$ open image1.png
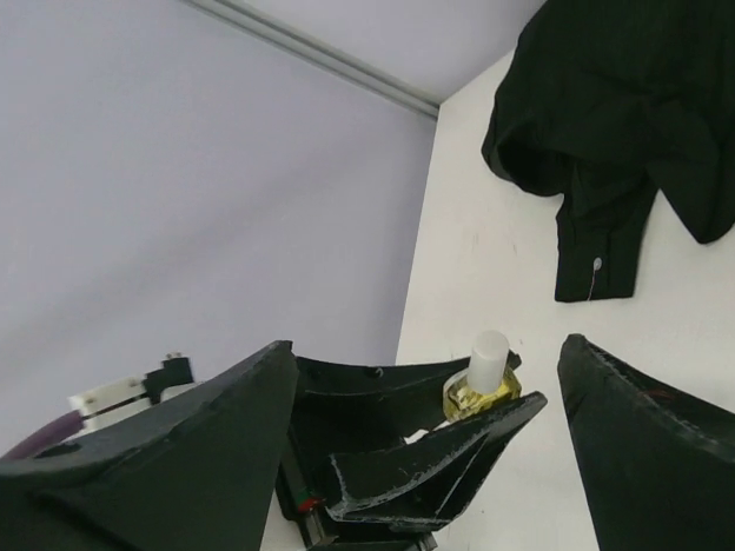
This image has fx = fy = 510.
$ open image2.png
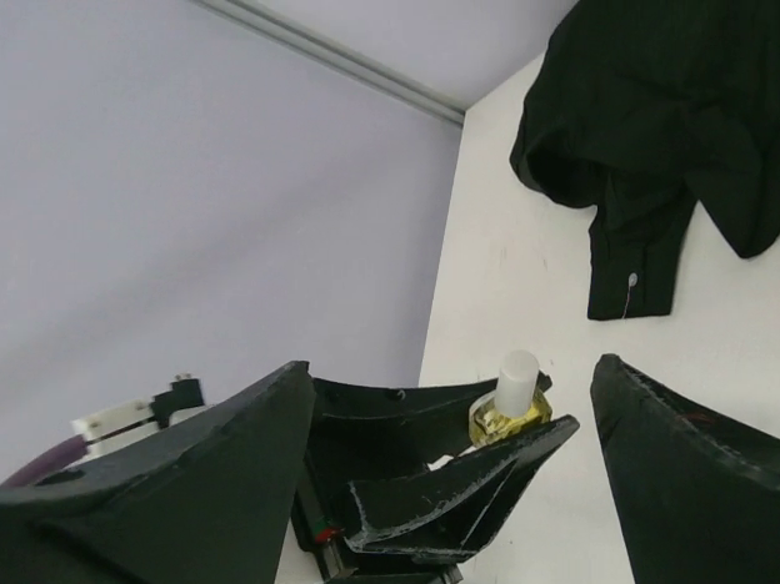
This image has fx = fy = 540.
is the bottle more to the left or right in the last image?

right

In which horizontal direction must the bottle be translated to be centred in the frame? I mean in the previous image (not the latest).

left

